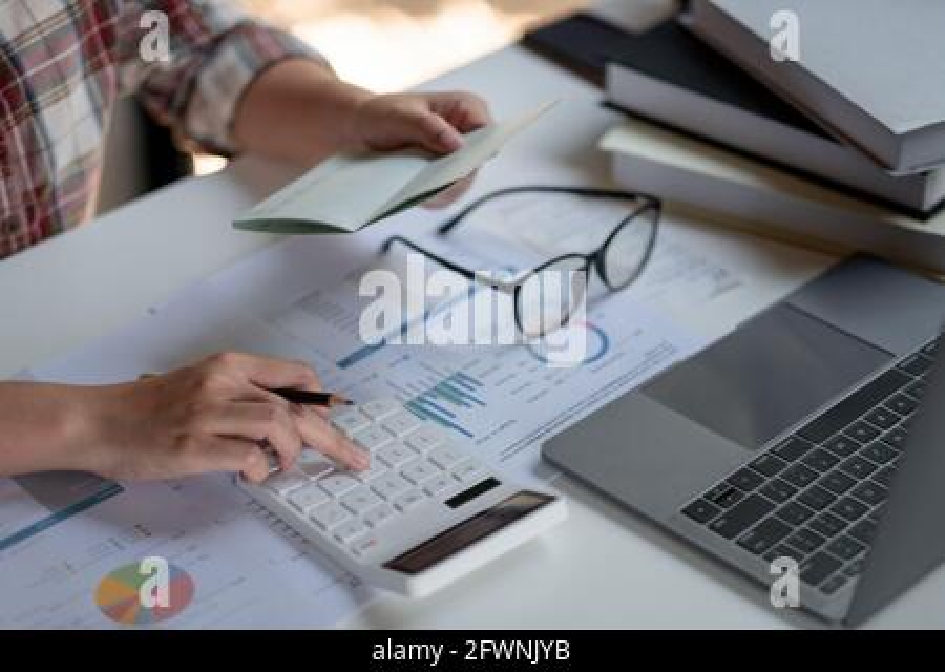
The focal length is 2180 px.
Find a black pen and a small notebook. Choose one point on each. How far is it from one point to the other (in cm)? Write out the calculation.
Black pen: pixel (311, 397), depth ≈ 113.2 cm
Small notebook: pixel (376, 183), depth ≈ 123.1 cm
Difference in the image plane ≈ 12.2 cm
Depth difference = 123.1 − 113.2 = 9.9 cm
Total distance = √(difference in the image plane² + depth difference²) = √(12.2² + 9.9²) = 15.7 cm
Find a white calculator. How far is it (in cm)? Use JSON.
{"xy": [406, 505], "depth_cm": 108.5}
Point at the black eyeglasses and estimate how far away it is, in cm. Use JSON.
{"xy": [565, 269], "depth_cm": 126.4}
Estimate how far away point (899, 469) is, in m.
1.096
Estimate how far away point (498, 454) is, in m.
1.133
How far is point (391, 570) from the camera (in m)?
1.043
